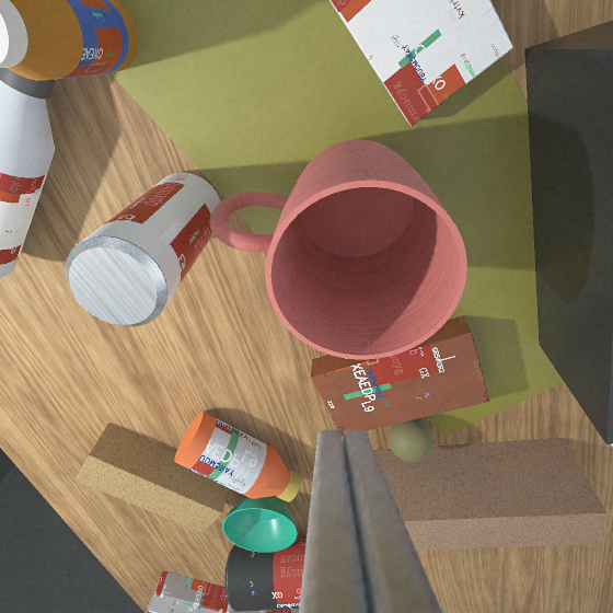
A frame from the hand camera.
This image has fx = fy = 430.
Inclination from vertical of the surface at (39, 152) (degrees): 15
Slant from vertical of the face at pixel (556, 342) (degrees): 0
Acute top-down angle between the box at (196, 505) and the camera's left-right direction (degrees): 33
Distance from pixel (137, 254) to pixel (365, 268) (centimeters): 17.1
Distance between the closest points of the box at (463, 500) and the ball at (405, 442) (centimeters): 1.6
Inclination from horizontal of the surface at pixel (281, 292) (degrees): 90
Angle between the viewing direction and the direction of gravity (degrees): 31
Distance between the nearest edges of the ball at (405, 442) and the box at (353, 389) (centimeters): 0.8
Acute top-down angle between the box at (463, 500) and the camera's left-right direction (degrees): 10
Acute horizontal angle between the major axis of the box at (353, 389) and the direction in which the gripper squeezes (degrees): 22
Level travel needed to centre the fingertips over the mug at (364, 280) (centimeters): 1.5
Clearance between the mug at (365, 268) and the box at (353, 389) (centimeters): 7.9
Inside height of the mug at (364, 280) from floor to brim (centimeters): 12.1
